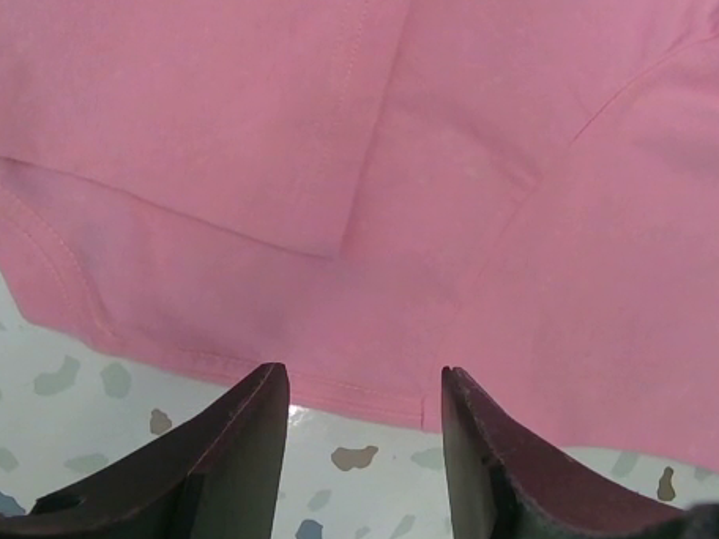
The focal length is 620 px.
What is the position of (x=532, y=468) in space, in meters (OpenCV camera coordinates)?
(0.024, 0.028, 0.083)

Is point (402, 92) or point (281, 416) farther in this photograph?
point (402, 92)

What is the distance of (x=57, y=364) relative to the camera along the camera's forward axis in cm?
23.3

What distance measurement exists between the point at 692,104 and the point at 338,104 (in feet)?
0.475

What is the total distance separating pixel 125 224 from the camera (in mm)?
224

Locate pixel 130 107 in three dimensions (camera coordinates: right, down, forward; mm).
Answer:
(-78, -55, 214)

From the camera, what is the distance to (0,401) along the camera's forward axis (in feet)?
0.767

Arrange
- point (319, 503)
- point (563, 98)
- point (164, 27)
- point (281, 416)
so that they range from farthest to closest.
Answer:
point (319, 503) > point (563, 98) > point (164, 27) > point (281, 416)

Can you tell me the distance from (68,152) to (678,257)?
0.801 ft

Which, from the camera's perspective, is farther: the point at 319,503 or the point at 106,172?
the point at 319,503

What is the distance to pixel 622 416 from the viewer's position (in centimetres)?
27.3

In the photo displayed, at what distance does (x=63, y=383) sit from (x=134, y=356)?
0.028 m

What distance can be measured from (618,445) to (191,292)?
20.2 cm

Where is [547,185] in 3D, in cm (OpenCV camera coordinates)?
(7.5, -3.4, 24.2)

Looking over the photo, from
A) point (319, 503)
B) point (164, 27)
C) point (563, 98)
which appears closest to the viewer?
point (164, 27)

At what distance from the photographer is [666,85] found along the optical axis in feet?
0.782

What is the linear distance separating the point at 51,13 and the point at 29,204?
0.209 ft

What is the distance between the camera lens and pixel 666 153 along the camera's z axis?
9.66 inches

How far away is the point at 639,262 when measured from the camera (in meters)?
0.256

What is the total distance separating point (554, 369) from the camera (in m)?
0.263

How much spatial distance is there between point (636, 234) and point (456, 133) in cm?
9.0

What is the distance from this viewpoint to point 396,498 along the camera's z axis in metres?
0.268
